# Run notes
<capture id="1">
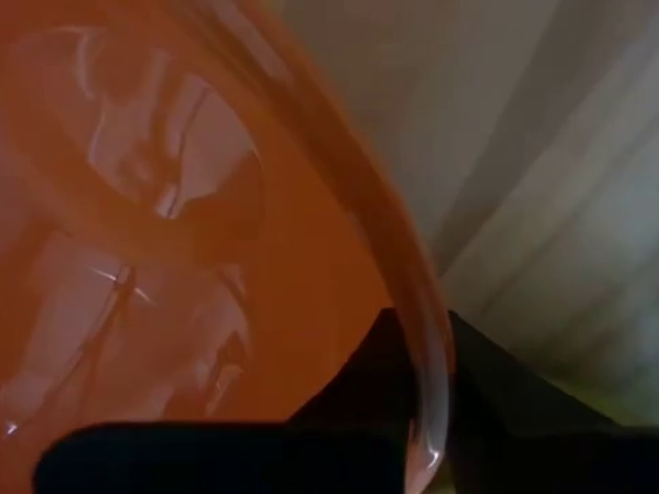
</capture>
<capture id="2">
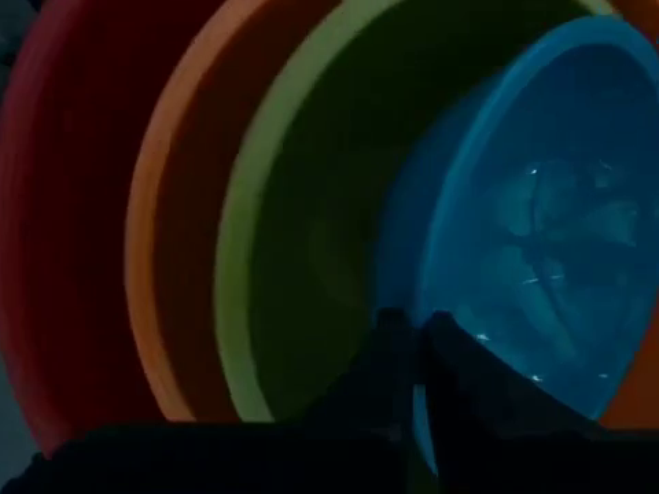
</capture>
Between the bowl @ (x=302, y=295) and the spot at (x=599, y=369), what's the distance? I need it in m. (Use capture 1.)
It's about 0.146 metres.
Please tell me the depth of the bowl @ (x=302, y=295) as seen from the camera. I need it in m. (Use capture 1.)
Roughly 0.161 metres from the viewpoint.
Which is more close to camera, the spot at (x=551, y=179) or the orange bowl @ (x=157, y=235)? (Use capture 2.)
I'd say the orange bowl @ (x=157, y=235).
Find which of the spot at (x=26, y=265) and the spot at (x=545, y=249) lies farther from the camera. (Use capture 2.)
The more distant is the spot at (x=545, y=249).
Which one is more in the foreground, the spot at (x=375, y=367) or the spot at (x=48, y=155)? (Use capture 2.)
Closer: the spot at (x=375, y=367)
